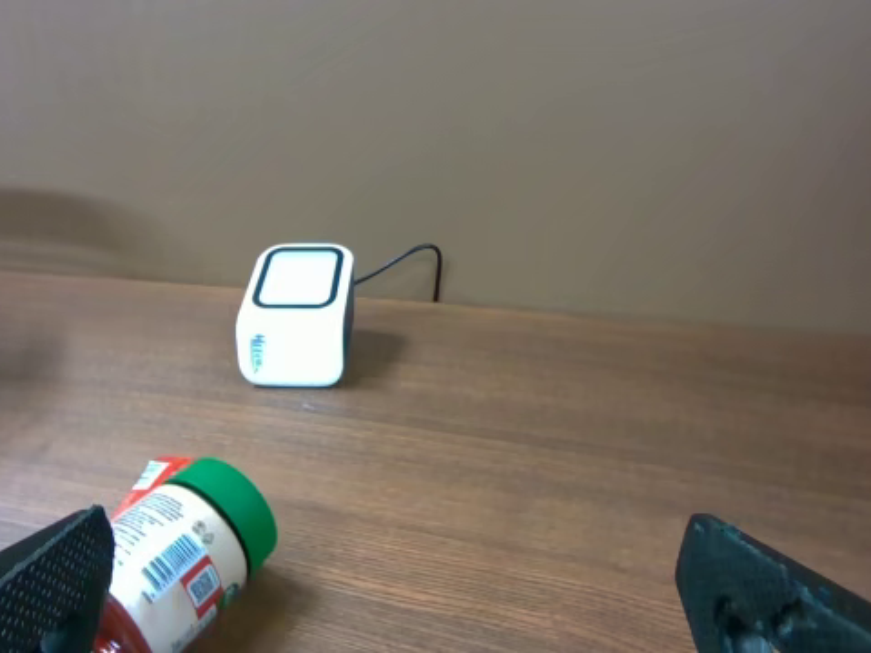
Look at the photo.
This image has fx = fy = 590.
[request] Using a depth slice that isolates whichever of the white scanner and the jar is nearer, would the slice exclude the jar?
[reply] no
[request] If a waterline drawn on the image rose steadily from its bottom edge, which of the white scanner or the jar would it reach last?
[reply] the white scanner
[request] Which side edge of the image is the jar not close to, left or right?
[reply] right
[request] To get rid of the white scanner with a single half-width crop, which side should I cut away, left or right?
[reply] left
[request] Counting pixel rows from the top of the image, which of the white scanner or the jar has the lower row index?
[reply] the white scanner
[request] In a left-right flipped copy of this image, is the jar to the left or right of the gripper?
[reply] right
